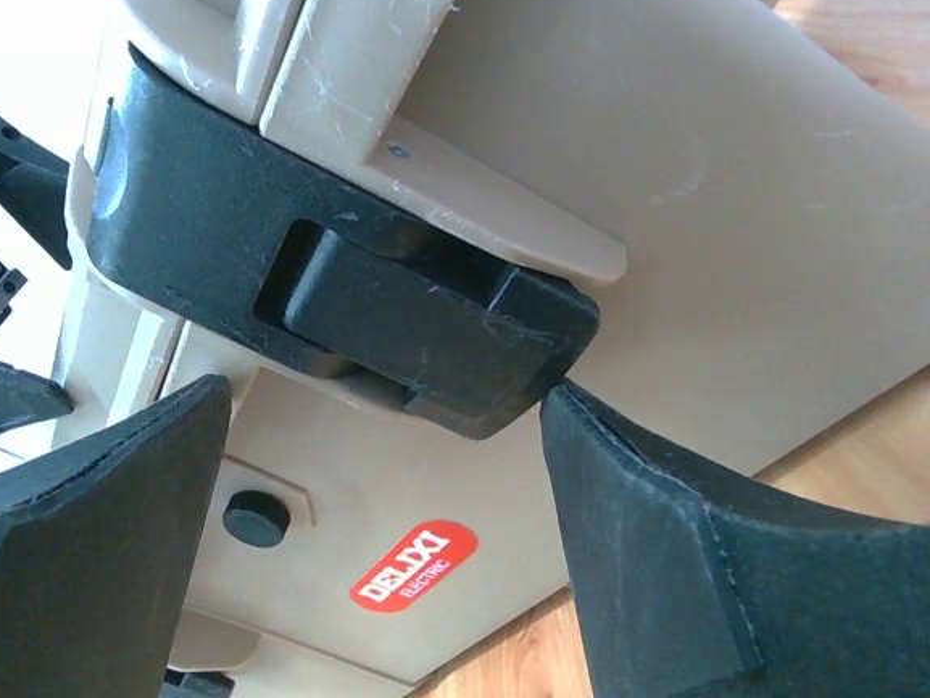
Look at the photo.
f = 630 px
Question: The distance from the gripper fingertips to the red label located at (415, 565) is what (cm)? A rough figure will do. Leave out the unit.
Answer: 12

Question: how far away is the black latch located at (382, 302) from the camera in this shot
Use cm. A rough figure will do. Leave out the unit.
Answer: 12

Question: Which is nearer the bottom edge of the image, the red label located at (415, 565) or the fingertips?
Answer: the red label located at (415, 565)

